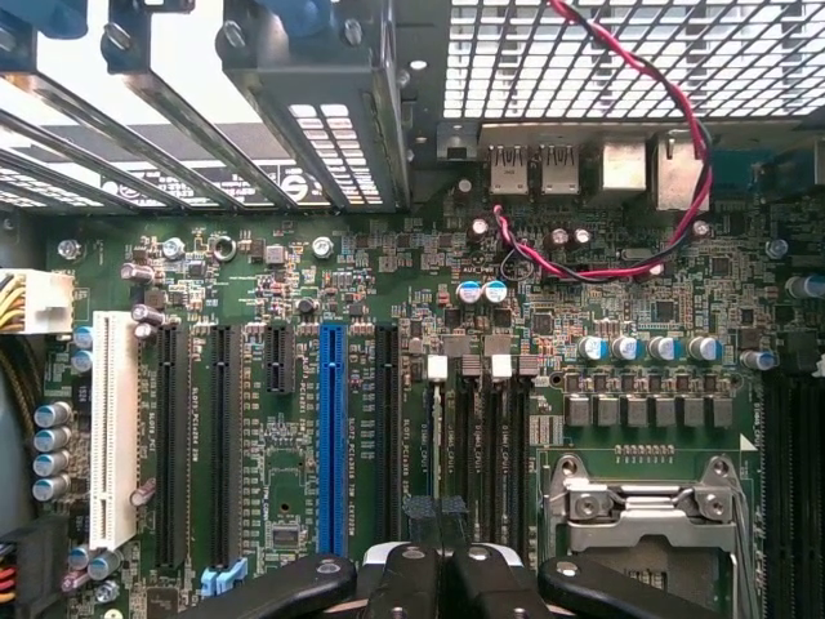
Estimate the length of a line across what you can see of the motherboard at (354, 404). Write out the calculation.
True size ≈ 26.3 cm
Opposite edges: (71, 407), (763, 400)
Size in the image = √((763 − 71)² + (407 − 400)²) = 692 px
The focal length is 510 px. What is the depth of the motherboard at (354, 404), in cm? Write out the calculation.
Depth = focal length × true size / size in the image = 510 × 26.3 / 692 = 19.4 cm
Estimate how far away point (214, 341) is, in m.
0.189
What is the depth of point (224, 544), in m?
0.186
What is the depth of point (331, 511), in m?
0.185
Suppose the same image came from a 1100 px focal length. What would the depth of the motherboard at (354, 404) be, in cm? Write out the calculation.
Depth = focal length × true size / size in the image = 1100 × 26.3 / 692 = 41.8 cm
